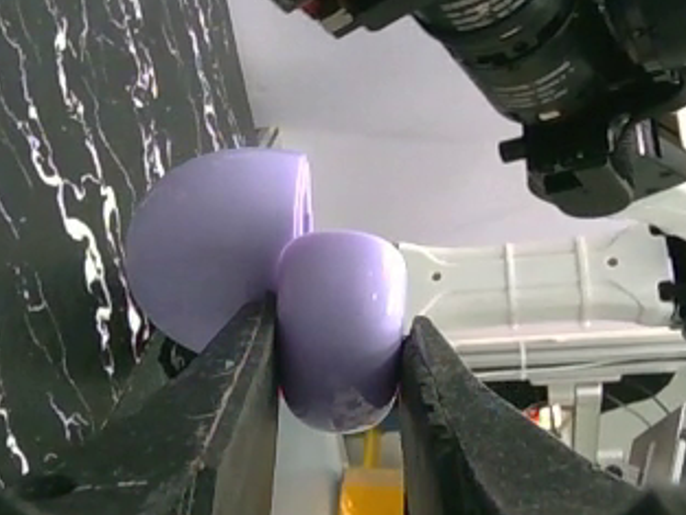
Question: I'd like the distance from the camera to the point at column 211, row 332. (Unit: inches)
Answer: Approximately 5.8in.

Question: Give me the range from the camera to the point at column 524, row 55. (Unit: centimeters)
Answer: Roughly 30.5cm.

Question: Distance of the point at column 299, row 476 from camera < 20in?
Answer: No.

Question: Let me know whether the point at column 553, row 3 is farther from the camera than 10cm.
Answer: Yes.

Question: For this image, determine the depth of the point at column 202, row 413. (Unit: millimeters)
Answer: Maybe 93mm.

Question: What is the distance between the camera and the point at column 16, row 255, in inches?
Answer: Approximately 16.2in.

